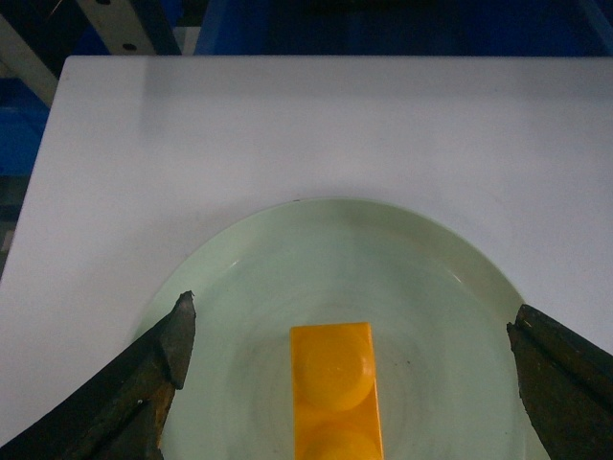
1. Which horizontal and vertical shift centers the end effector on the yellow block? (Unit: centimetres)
left by 0.1 centimeters, down by 5.3 centimeters
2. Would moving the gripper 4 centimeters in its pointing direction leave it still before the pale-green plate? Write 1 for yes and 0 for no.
1
